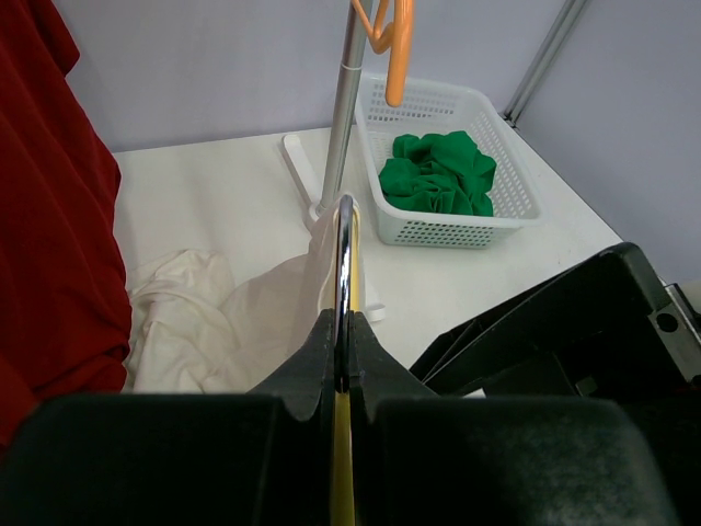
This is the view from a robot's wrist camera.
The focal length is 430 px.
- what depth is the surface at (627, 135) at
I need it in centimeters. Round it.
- Roughly 81cm from the viewpoint.
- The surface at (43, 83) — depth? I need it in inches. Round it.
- Roughly 16in from the viewpoint.
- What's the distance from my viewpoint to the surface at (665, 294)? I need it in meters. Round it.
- 0.13m, roughly.
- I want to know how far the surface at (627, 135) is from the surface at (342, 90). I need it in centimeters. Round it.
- About 64cm apart.
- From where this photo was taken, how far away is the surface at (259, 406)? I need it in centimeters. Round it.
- Somewhere near 3cm.
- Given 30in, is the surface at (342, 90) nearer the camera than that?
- yes
